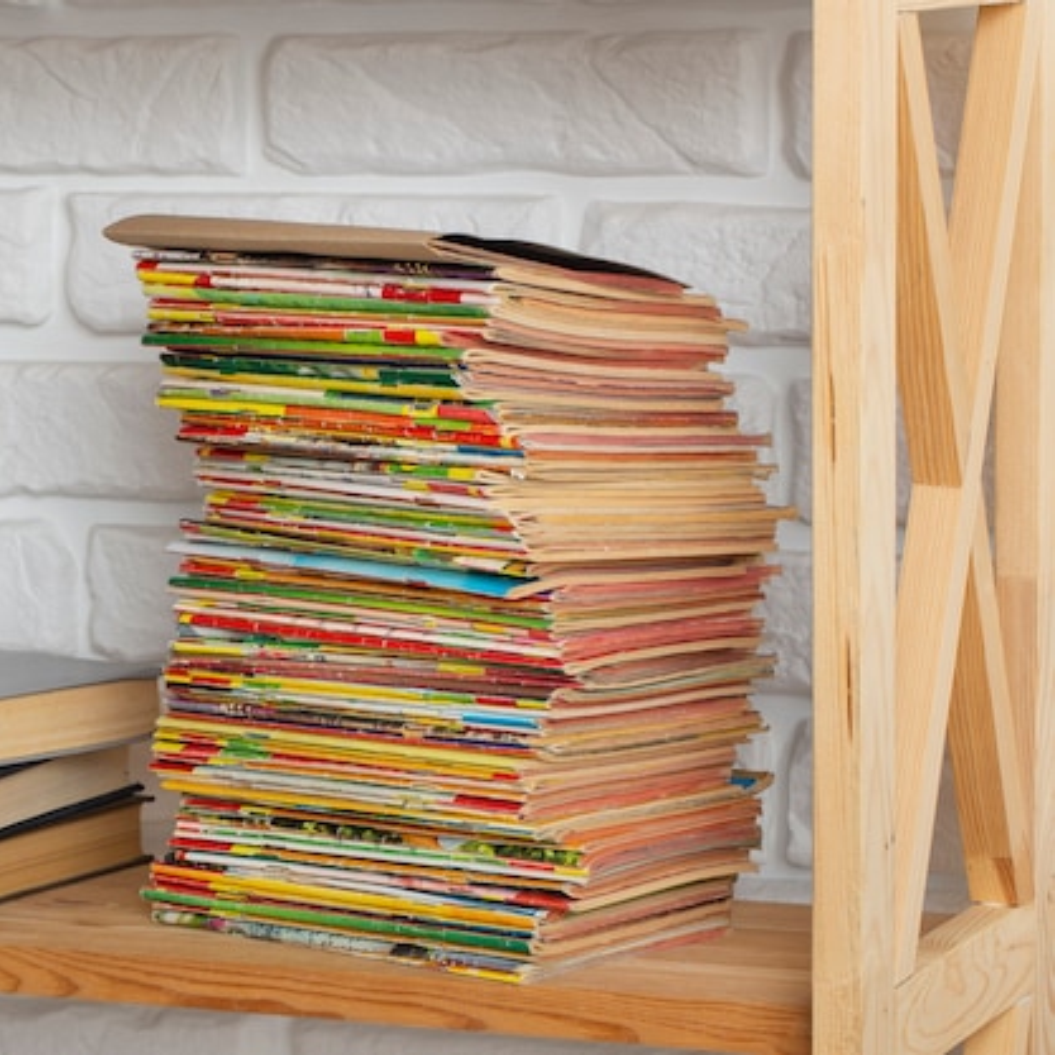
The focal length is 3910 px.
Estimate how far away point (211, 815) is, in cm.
147.6
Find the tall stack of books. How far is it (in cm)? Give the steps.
Location: (456, 598)
Opposite edges: (380, 234), (524, 977)
Span in pixels = √((524 - 380)² + (977 - 234)²) = 757 px
True span ≈ 28.0 cm
Distance = focal length · true span / span in pixels = 3910 · 28.0 / 757 = 144.6 cm
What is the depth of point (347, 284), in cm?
143.0
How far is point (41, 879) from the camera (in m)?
1.557
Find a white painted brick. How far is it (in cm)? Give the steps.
Location: (517, 104)
Opposite edges: (264, 104), (765, 104)
Span in pixels = 765 - 264 = 501 px
True span ≈ 20.9 cm
Distance = focal length · true span / span in pixels = 3910 · 20.9 / 501 = 163.1 cm
